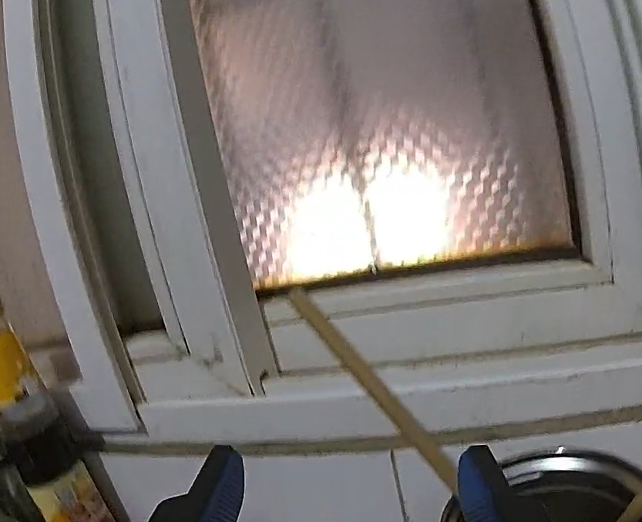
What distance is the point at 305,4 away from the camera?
31.2 centimetres

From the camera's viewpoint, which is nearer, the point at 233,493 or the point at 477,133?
the point at 233,493

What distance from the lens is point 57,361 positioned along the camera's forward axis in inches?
14.84

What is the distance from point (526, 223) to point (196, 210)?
220mm

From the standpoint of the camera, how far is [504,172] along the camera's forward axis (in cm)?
30.3

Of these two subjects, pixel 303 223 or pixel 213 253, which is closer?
pixel 213 253

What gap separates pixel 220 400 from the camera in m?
0.313

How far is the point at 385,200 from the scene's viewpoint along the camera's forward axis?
332 mm

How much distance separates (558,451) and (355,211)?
21.5 cm

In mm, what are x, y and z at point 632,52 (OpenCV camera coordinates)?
(175, -130, 213)

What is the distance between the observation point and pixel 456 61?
295 millimetres

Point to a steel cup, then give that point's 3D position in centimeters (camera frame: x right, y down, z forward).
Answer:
(583, 506), at (11.6, 10.5, 16.5)

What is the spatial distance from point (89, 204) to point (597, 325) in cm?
37.6

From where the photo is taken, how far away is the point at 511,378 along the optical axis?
247 mm

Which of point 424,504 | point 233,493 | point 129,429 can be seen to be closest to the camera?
point 233,493

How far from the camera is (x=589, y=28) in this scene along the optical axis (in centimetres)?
23.9

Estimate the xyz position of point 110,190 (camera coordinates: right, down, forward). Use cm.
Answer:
(-16.0, -5.8, 33.6)

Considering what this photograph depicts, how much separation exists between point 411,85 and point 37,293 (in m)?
0.370
